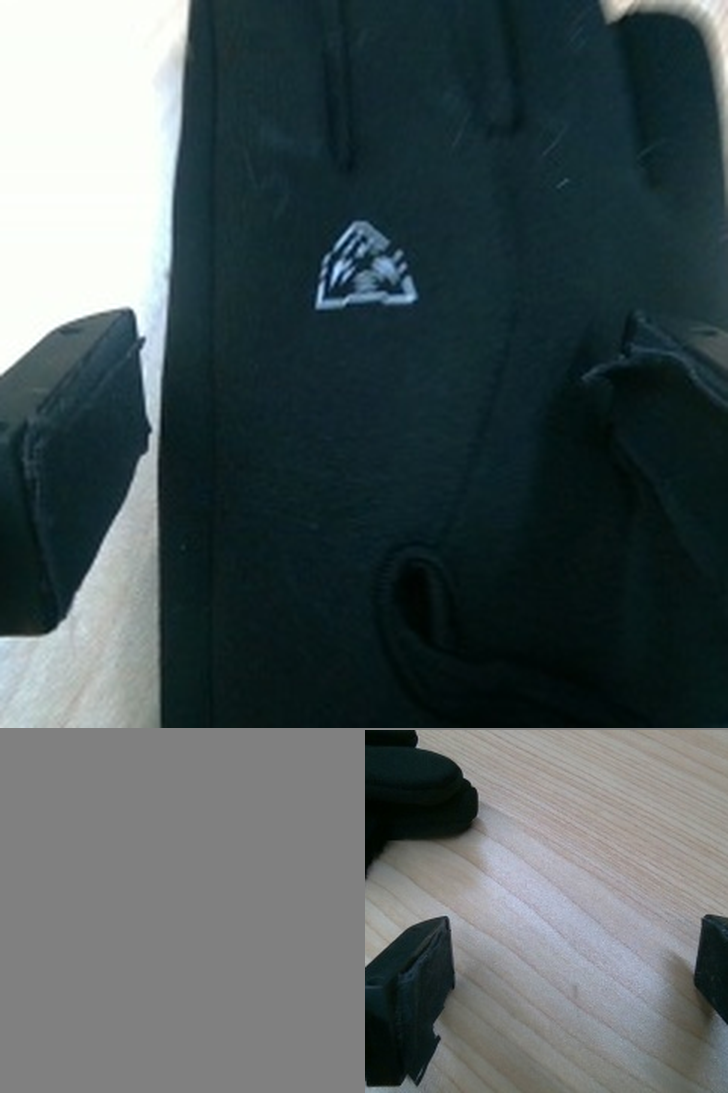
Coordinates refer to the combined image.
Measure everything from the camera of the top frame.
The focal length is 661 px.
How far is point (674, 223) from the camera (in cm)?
13.0
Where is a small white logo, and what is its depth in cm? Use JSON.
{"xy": [368, 271], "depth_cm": 11.5}
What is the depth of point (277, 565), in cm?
9.8
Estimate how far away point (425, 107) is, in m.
0.13
